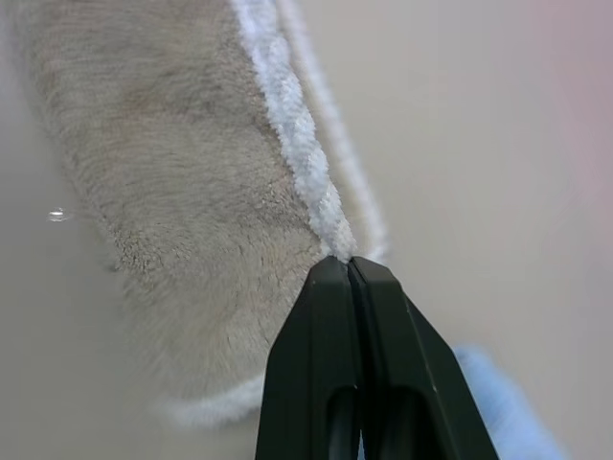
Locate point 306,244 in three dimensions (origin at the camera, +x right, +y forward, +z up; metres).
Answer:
(0.001, 0.107, -0.004)

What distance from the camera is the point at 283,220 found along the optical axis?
0.352ft

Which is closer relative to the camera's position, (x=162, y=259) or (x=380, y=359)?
(x=380, y=359)

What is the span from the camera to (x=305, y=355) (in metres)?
0.06

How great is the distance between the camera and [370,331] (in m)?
0.07

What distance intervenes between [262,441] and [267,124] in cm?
8.0

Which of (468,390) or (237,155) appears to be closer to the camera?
(468,390)

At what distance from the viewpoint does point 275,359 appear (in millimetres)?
64

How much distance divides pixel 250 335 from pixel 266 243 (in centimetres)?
2.6

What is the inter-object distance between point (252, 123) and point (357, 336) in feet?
0.22

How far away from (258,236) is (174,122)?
40mm

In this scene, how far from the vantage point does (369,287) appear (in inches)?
2.88

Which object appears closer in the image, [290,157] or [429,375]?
[429,375]

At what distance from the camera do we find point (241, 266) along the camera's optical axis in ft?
0.35

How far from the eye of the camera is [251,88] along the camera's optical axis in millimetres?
105

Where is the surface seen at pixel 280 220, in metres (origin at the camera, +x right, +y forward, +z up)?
(-0.006, 0.107, 0.003)

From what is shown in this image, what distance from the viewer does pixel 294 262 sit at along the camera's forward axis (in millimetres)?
106

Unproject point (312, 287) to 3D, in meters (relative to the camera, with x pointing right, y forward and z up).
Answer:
(0.002, 0.074, -0.011)

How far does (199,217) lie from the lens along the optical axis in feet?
0.35
